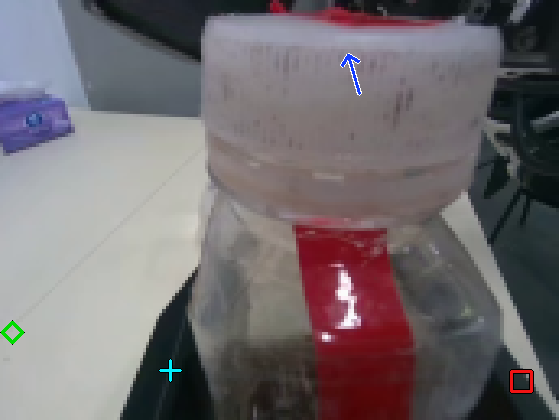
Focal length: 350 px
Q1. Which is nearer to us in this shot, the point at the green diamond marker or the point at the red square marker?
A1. the point at the red square marker

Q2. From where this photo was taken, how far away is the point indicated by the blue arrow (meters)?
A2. ~0.069 meters

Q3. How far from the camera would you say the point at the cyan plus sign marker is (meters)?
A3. ~0.058 meters

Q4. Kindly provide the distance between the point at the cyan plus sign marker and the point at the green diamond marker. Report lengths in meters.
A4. ~0.299 meters

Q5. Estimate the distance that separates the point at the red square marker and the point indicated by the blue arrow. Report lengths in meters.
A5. ~0.070 meters

